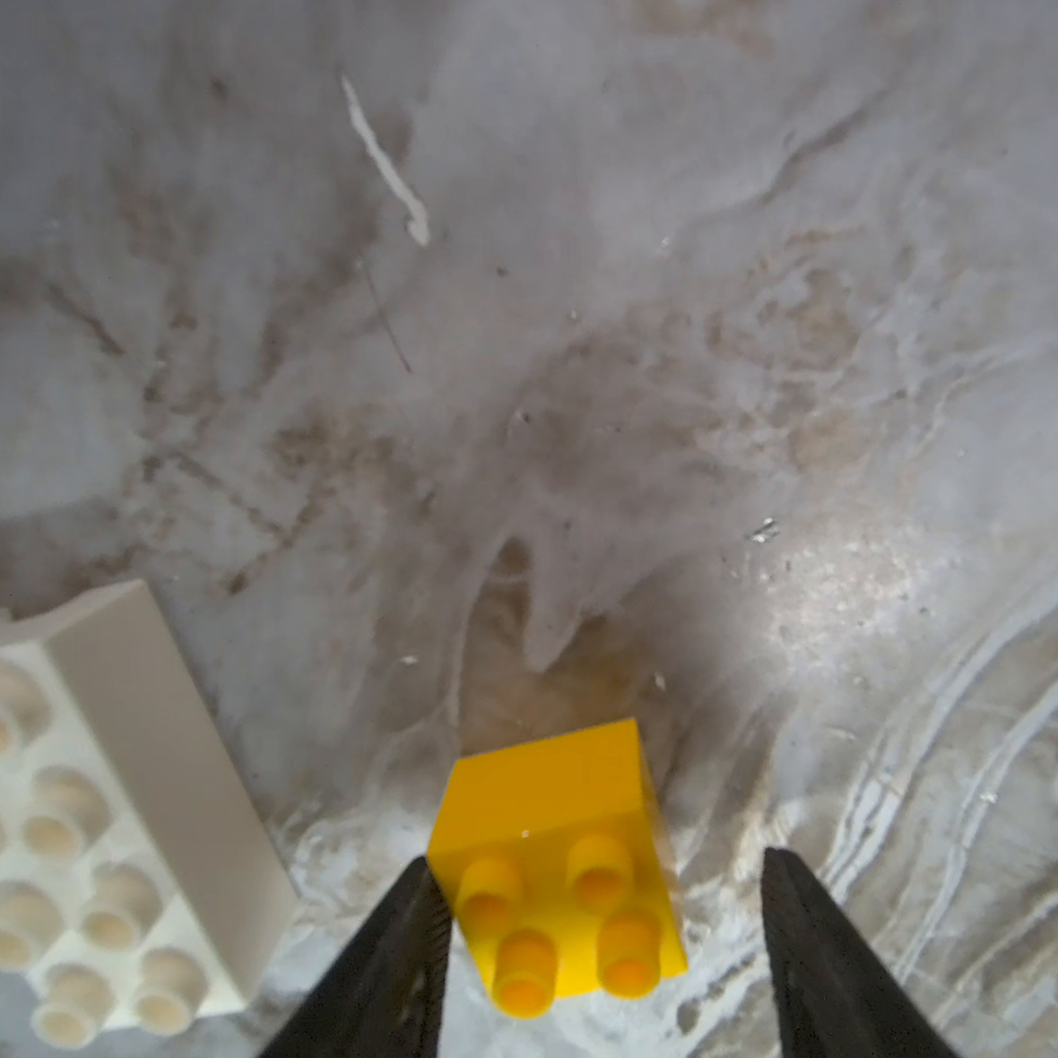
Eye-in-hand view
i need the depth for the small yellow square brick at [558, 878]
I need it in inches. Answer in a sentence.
The small yellow square brick at [558, 878] appears at a camera distance of 3.5 inches.
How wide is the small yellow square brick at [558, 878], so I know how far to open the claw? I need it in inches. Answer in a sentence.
The width of the small yellow square brick at [558, 878] is 1.2 inches.
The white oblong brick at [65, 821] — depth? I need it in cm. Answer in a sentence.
The distance from the camera to the white oblong brick at [65, 821] is 8.2 centimetres.
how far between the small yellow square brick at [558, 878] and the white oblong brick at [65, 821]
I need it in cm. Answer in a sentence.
From the small yellow square brick at [558, 878] to the white oblong brick at [65, 821] it is 6.7 centimetres.
